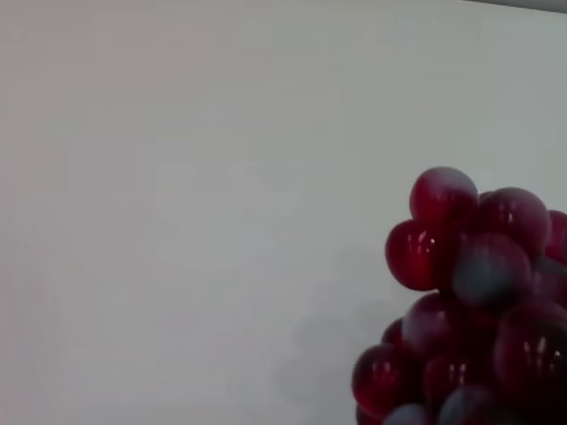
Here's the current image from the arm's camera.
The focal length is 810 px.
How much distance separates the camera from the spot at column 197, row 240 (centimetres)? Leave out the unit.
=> 30.7
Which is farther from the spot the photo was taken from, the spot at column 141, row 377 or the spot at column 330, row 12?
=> spot at column 330, row 12
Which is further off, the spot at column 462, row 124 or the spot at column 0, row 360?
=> spot at column 462, row 124
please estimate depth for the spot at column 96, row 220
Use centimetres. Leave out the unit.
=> 31.6
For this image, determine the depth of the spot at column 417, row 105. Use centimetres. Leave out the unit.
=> 39.7
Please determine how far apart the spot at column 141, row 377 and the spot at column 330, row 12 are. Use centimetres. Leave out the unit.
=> 29.9
